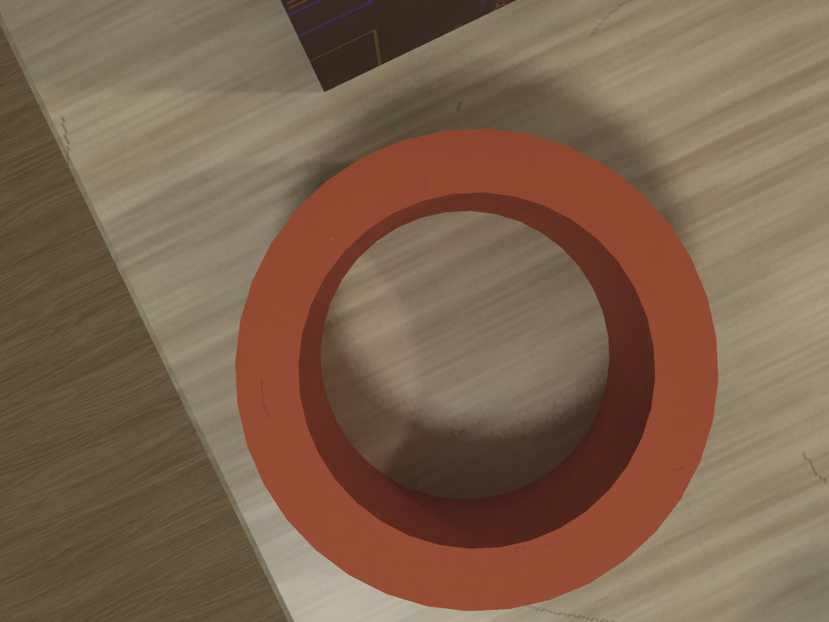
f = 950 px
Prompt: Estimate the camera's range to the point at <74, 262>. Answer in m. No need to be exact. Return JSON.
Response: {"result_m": 1.03}

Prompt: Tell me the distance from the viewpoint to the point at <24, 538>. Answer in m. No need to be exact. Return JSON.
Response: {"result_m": 1.03}

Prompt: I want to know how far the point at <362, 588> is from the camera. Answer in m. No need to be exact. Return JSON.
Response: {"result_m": 0.25}

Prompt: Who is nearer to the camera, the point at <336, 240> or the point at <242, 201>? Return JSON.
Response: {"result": "point at <336, 240>"}

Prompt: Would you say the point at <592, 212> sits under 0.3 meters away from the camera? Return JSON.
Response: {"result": true}

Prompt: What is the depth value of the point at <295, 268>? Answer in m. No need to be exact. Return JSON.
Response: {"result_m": 0.20}

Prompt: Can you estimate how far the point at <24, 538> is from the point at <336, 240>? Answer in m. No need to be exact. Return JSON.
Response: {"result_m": 0.96}

